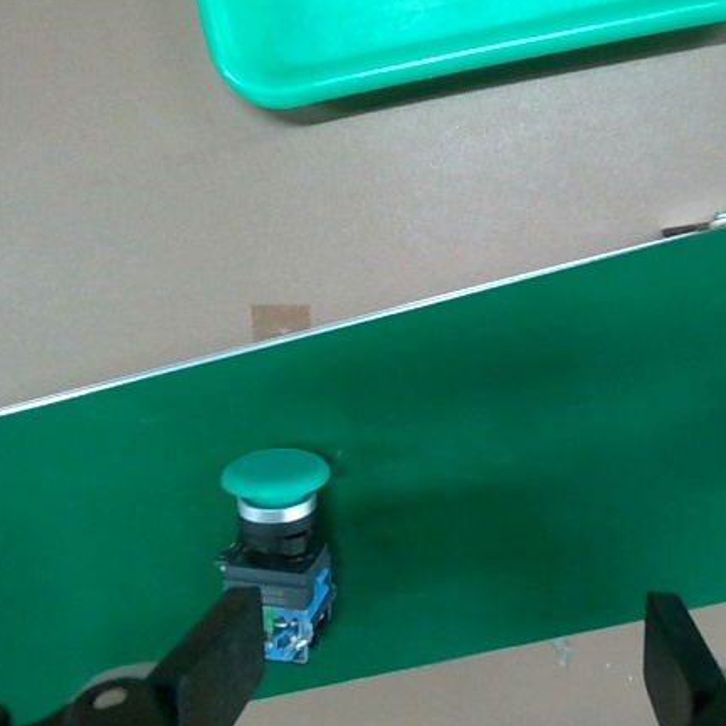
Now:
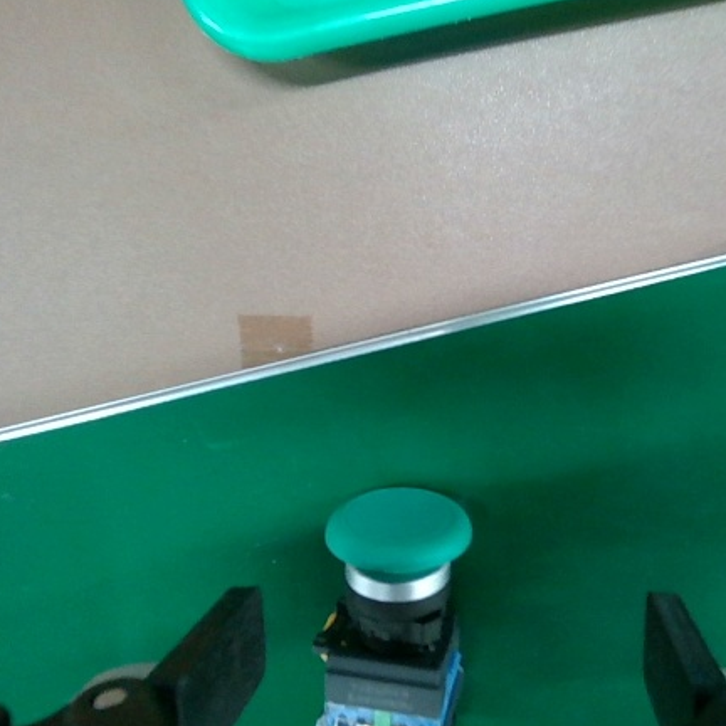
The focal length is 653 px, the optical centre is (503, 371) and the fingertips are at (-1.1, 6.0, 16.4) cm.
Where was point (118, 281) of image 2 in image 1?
[152, 278]
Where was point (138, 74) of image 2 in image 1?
[172, 116]
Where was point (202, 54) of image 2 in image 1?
[224, 101]
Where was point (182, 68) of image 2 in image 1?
[208, 111]
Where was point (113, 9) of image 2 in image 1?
[153, 65]
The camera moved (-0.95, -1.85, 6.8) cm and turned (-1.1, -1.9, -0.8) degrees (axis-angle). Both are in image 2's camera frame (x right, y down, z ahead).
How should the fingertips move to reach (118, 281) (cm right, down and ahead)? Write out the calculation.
Same point in image 1: (152, 278)
Lens distortion: small
Corrected for the turn = (152, 278) rotated by (1.1, 1.9, 0.8) degrees = (180, 262)
Shift in x = 180 − 118 = 62 px
Pixels from centre = 180 − 503 = -323 px
Depth = (focal length × move right − pixels from centre × move ahead) ÷ shift = (653 × (-0.95) − (-323) × 6.8) ÷ 62 = (-620.35 − (-2196.4)) ÷ 62 = 1576.05 ÷ 62 = 25.4 cm
Right of the camera ≈ -15.1 cm
Down from the camera ≈ -3.5 cm
From the fingertips = (right, down, depth) − fingertips = (-15.1, -3.5, 25.4) − (-1.1, 6.0, 16.4) = (-14.0, -9.5, 9.0) cm
Would the fingertips close on that exact spot? no
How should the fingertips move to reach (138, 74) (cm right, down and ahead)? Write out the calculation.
Same point in image 1: (172, 116)
Lens distortion: small
Corrected for the turn = (172, 116) rotated by (1.1, 1.9, 0.8) degrees = (200, 101)
Shift in x = 200 − 138 = 62 px
Pixels from centre = 200 − 503 = -303 px
Depth = (focal length × move right − pixels from centre × move ahead) ÷ shift = (653 × (-0.95) − (-303) × 6.8) ÷ 62 = (-620.35 − (-2060.4)) ÷ 62 = 1440.05 ÷ 62 = 23.2 cm
Right of the camera ≈ -13.1 cm
Down from the camera ≈ -10.7 cm
From the fingertips = (right, down, depth) − fingertips = (-13.1, -10.7, 23.2) − (-1.1, 6.0, 16.4) = (-12.0, -16.7, 6.8) cm
Would the fingertips close on that exact spot? no
